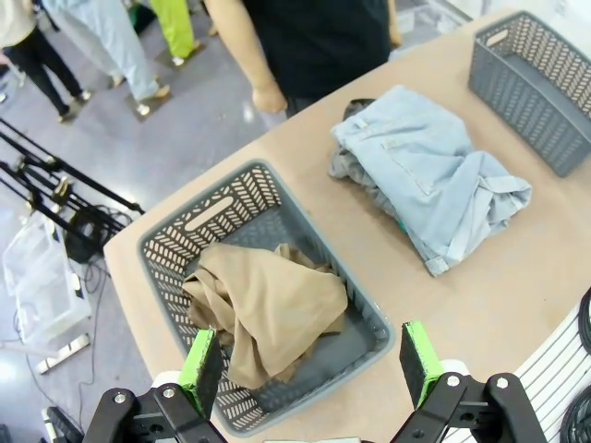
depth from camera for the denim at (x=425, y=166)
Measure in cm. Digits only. 43.7
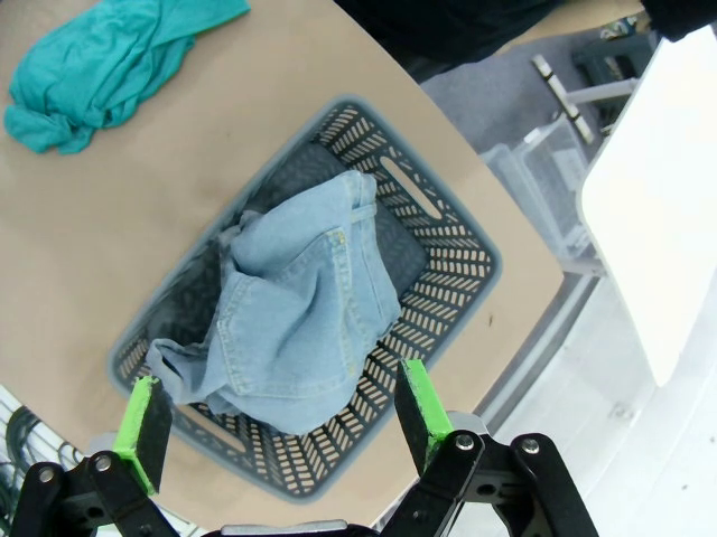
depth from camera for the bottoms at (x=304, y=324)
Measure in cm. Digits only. 30.7
